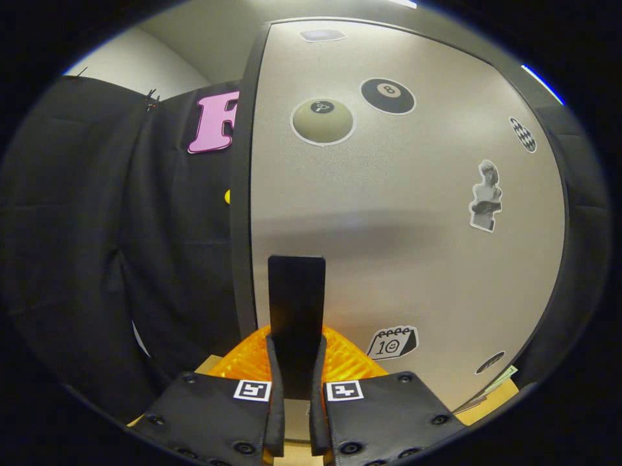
Seen from the camera, which is farther off, the calendar sticker @ (x=392, y=343) or point (x=299, y=268)?
Options: point (x=299, y=268) | the calendar sticker @ (x=392, y=343)
the calendar sticker @ (x=392, y=343)
Tell me the distance from the camera to the black ball sticker @ (x=387, y=96).
Options: 0.6 inches | 4.8 inches | 2.4 inches | 1.2 inches
4.8 inches
Which one is less deep in the scene, the cabinet door @ (x=399, y=213) or point (x=184, y=314)?
Options: point (x=184, y=314) | the cabinet door @ (x=399, y=213)
the cabinet door @ (x=399, y=213)
Tell me by how much point (x=199, y=246) is farther from the camera than point (x=240, y=129).
Options: 17.6 inches | 8.3 inches | 37.3 inches | 79.1 inches
17.6 inches
Need depth of point (x=465, y=215) from the camera.
Options: 2.7 inches | 4.9 inches | 1.5 inches | 8.7 inches
4.9 inches
depth of point (x=297, y=251)
Options: 1.7 inches | 5.7 inches | 3.1 inches | 10.5 inches
5.7 inches
Camera-to-point (x=238, y=251) range?
Options: 2.7 inches | 5.8 inches
5.8 inches
